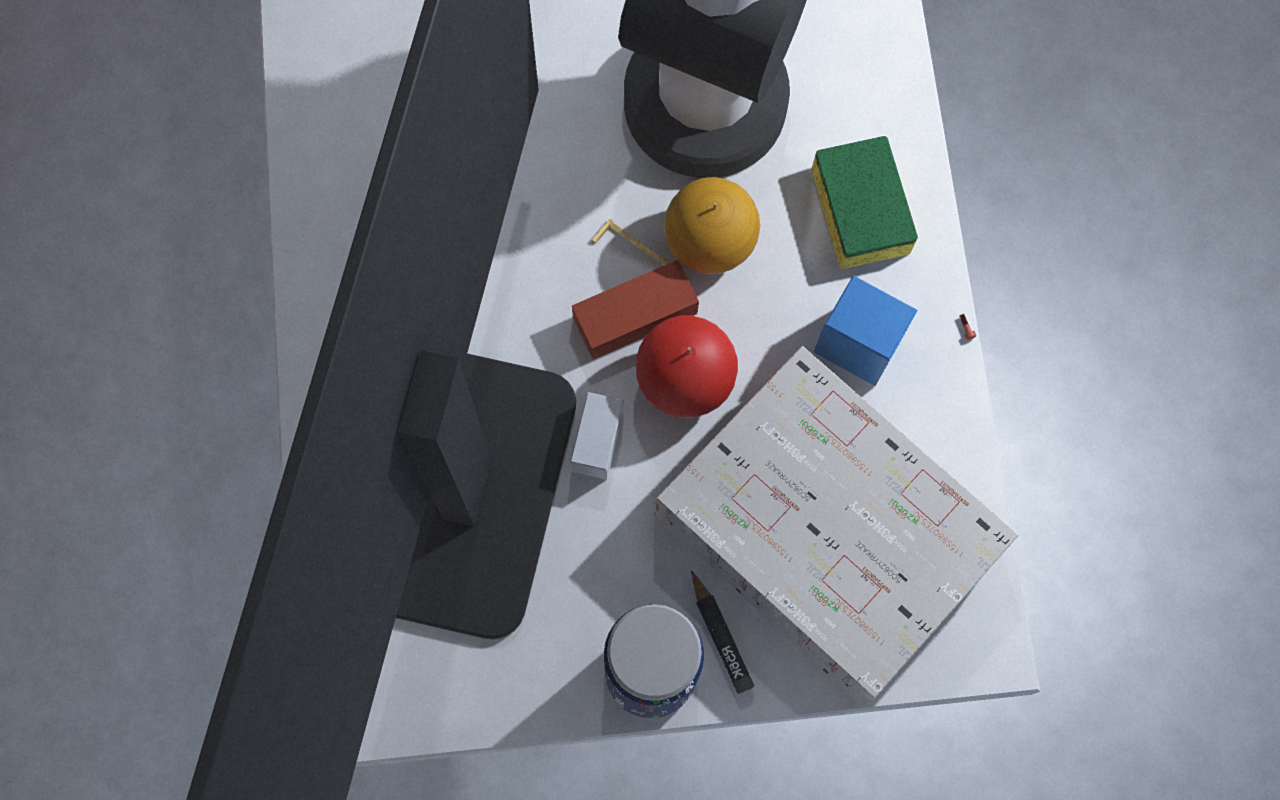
What is the distance between the camera and the monitor?
Answer:
99.8 cm.
In this image, is the jar narrower than 3 cm? (Y/N)
Answer:
N.
From the monitor located at (x=400, y=433), how far is the jar located at (x=652, y=660)?
Answer:
24.9 cm.
